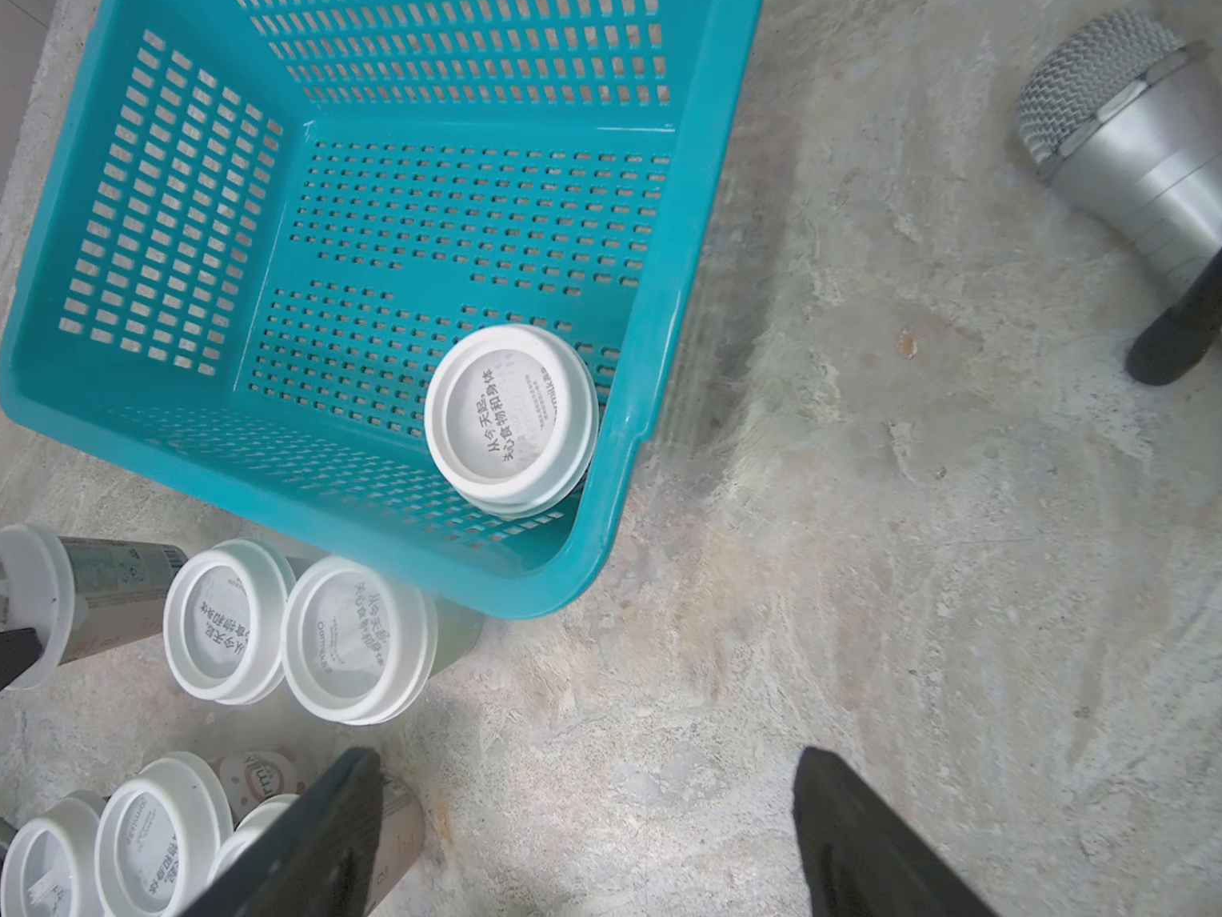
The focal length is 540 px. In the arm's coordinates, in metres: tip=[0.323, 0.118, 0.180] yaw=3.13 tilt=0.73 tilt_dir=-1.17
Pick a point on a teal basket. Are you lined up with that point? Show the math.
Teal basket: at (640, 371)
Spot straight below the gripper: (711, 650)
Offset right in the image: about -0.004 m
Offset up in the image: about 0.090 m
Image right, in the arm's axes = (cos(yaw), sin(yaw)) = (cos(3.13), sin(3.13)) = (-1.000, 0.012)
Image up, in the arm's axes = (-sin(yaw), cos(yaw)) = (-0.012, -1.000)
Move = offset right * image right + offset up * image up = -0.004 * (-1.000, 0.012) + 0.090 * (-0.012, -1.000) = (0.003, -0.090) m
Goal = tip + move = (0.323, 0.118) + (0.003, -0.090) = (0.326, 0.028) m
Distance to move = sqrt(0.003^2 + (-0.090)^2) = 0.090 m
Lined up (within 0.02 m)? 0.090 >= 0.02, so no
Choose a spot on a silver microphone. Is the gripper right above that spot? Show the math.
Silver microphone: at (1172, 175)
Spot straight below the gripper: (711, 650)
Offset right in the image: about 0.167 m
Offset up in the image: about 0.159 m
Image right, in the arm's axes = (cos(yaw), sin(yaw)) = (cos(3.13), sin(3.13)) = (-1.000, 0.012)
Image up, in the arm's axes = (-sin(yaw), cos(yaw)) = (-0.012, -1.000)
Move = offset right * image right + offset up * image up = 0.167 * (-1.000, 0.012) + 0.159 * (-0.012, -1.000) = (-0.169, -0.157) m
Goal = tip + move = (0.323, 0.118) + (-0.169, -0.157) = (0.154, -0.039) m
Distance to move = sqrt((-0.169)^2 + (-0.157)^2) = 0.231 m
Lined up (within 0.02 m)? 0.231 >= 0.02, so no
